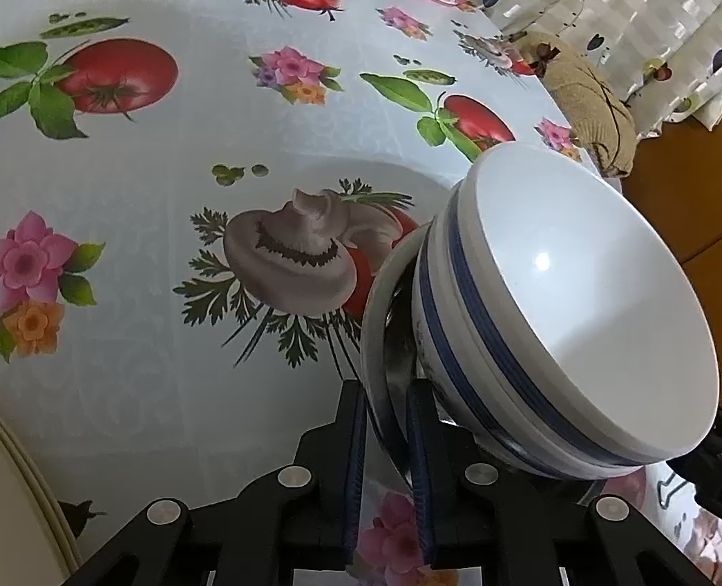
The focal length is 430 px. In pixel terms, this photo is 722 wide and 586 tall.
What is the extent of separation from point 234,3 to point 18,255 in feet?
0.737

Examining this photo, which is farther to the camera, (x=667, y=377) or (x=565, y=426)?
(x=667, y=377)

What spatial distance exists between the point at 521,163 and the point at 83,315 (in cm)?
15.7

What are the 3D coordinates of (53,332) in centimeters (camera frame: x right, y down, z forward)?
(-10.5, 1.4, 11.7)

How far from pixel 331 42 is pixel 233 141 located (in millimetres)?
131

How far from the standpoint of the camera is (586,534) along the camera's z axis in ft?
0.199

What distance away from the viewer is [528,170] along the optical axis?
13.1 centimetres

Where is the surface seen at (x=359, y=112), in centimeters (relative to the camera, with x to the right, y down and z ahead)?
(-0.2, -10.5, 23.2)

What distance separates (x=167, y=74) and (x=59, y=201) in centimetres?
9.3

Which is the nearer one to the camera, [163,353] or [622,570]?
[622,570]

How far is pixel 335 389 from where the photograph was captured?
0.155m

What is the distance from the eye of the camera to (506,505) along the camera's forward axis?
6.7 cm

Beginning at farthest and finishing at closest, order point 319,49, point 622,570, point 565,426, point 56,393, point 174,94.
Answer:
1. point 319,49
2. point 174,94
3. point 56,393
4. point 565,426
5. point 622,570

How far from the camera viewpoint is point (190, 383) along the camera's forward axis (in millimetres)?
133

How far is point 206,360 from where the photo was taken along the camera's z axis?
13.9cm

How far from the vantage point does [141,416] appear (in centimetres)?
12.1

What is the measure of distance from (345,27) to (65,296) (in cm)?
26.7

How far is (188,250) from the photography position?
0.501 ft

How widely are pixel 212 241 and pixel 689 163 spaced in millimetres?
1013

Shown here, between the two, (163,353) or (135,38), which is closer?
(163,353)

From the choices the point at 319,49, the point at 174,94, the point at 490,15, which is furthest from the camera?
the point at 490,15

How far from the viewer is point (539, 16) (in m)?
0.588

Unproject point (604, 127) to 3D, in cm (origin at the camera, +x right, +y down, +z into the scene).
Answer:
(38.1, -26.1, 55.2)
